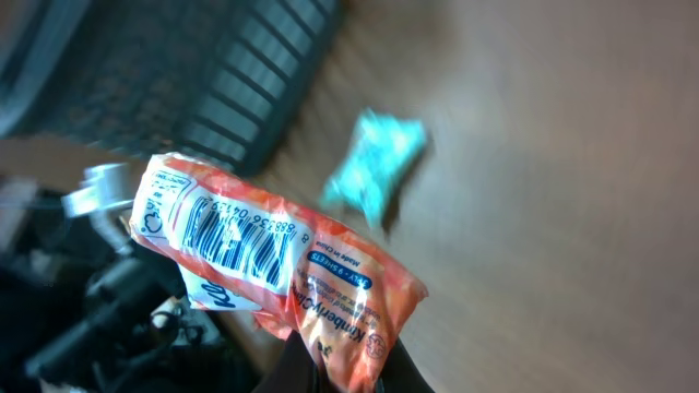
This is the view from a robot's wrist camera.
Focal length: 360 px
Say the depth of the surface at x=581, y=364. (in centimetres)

25.2 cm

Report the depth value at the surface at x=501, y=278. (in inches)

11.7 in

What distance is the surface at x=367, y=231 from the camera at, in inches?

15.1 in

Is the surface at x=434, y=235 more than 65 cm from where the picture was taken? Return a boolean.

false

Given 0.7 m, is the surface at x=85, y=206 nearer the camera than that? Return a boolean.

true

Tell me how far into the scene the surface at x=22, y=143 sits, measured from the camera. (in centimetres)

63.7 cm

